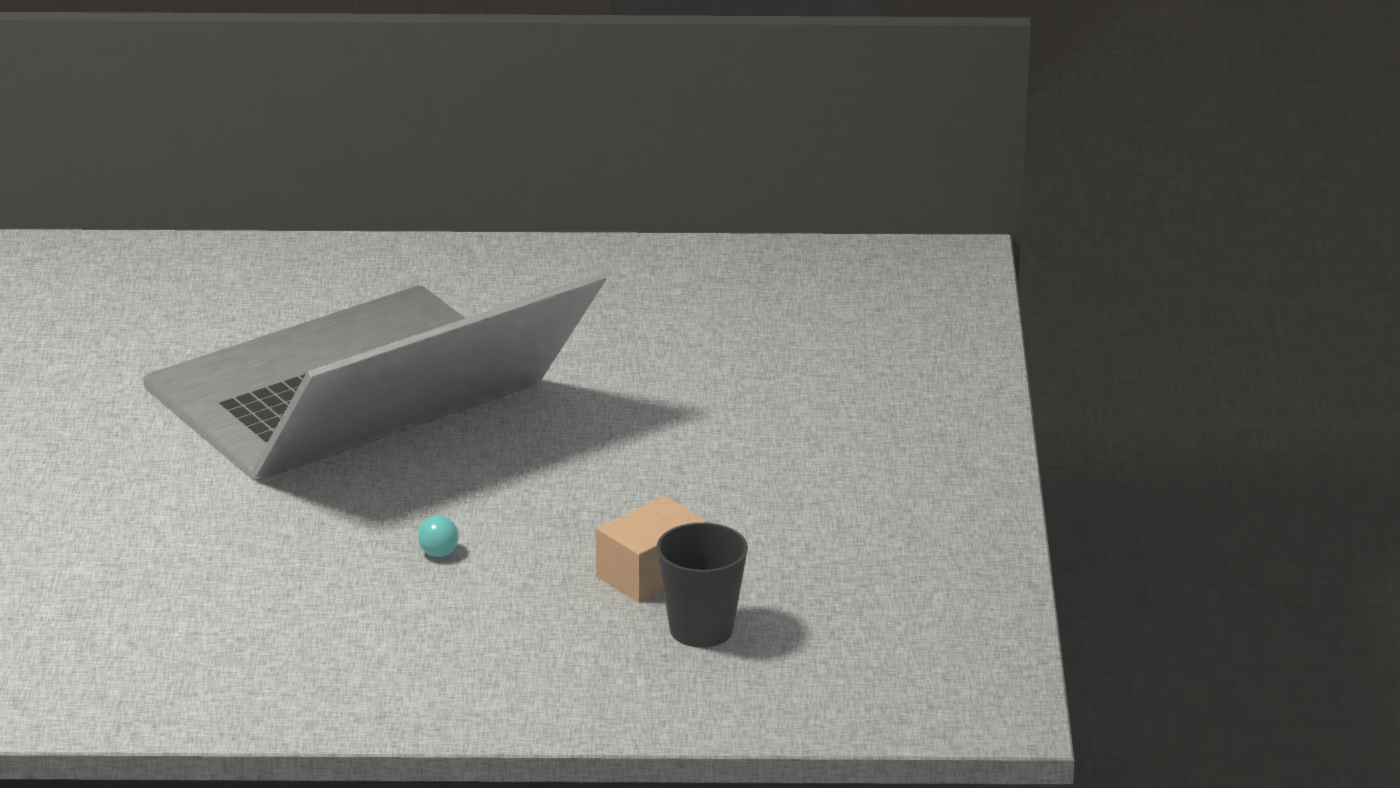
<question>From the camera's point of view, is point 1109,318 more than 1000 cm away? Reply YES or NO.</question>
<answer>NO</answer>
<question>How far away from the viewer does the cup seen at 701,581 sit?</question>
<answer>432 cm</answer>
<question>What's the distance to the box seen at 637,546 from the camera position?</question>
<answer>442 cm</answer>
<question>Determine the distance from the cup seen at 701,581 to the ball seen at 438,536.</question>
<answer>30 cm</answer>
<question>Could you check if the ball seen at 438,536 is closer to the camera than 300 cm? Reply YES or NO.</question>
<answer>NO</answer>
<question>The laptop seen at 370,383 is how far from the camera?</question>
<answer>454 cm</answer>
